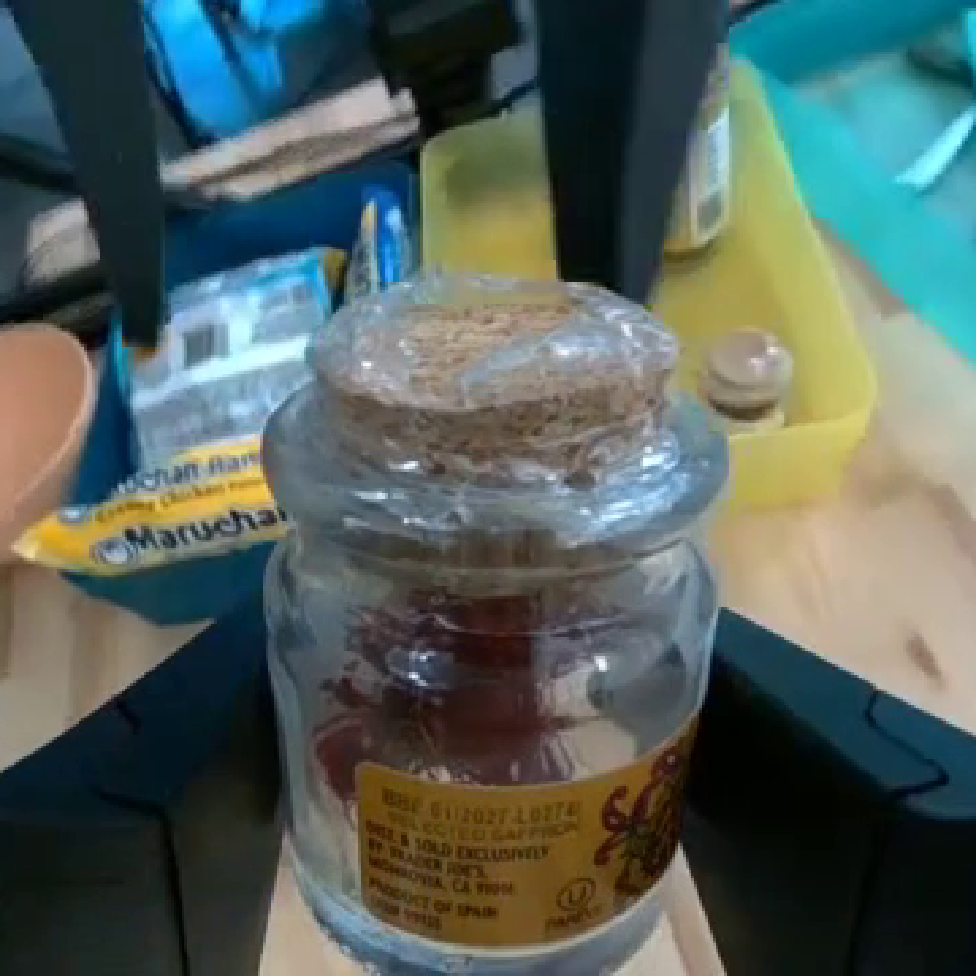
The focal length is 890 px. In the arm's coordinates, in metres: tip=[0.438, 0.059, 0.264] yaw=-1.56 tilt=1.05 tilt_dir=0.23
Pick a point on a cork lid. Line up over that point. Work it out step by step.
Cork lid: at (492, 367)
Going straight down, the gripper lands at: (485, 630)
Gap right in the picture ~ 0.015 m
Gap up in the picture ~ -0.006 m (measured parallel to the ground, though from here the point appears above the landing spot)
Picture right, in the arm's axes = (cos(yaw), sin(yaw)) = (cos(-1.56), sin(-1.56)) = (0.011, -1.000)
Picture up, in the arm's axes = (-sin(yaw), cos(yaw)) = (1.000, 0.011)
Move = gap right * picture right + gap up * picture up = 0.015 * (0.011, -1.000) + (-0.006) * (1.000, 0.011) = (-0.006, -0.015) m
Target = tip + move = (0.438, 0.059) + (-0.006, -0.015) = (0.432, 0.044) m
Distance to move = sqrt((-0.006)**2 + (-0.015)**2) = 0.016 m
Lined up to begin with (within 0.02 m)? 0.016 < 0.02, so yes
